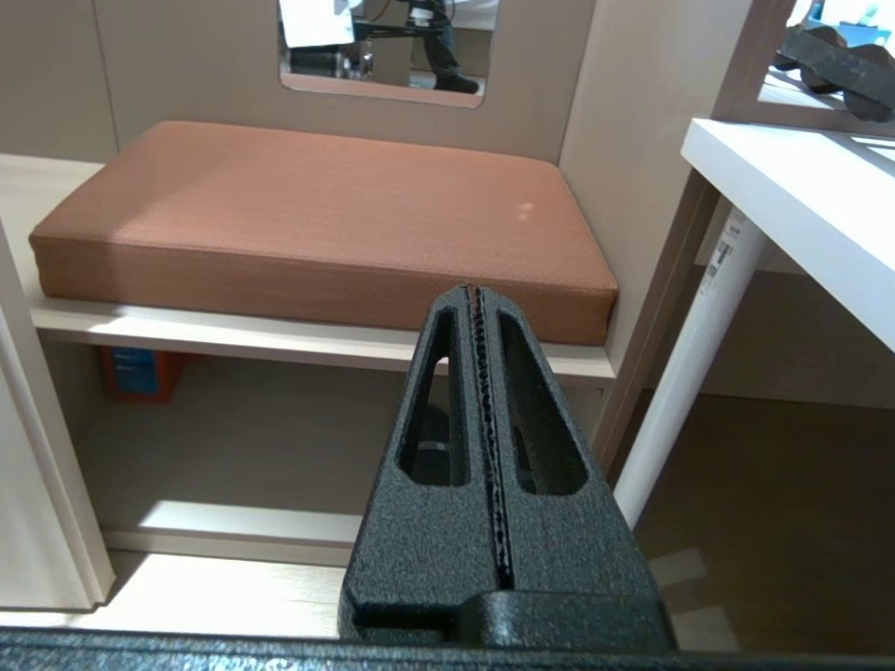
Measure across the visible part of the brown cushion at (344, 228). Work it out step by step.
Physical span ≈ 65.4 cm
Edge pixels: (61, 203), (598, 252)
Span in the image = √((598 - 61)² + (252 - 203)²) = 539 px
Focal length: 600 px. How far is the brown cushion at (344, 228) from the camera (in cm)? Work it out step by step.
Distance from the camera = focal length · physical span / span in the image = 600 · 65.4 / 539 = 72.8 cm
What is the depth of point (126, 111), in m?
1.00
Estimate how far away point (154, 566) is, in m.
0.89
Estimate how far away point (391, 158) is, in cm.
94.3
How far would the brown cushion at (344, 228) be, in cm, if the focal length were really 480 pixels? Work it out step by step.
Distance from the camera = focal length · physical span / span in the image = 480 · 65.4 / 539 = 58.2 cm
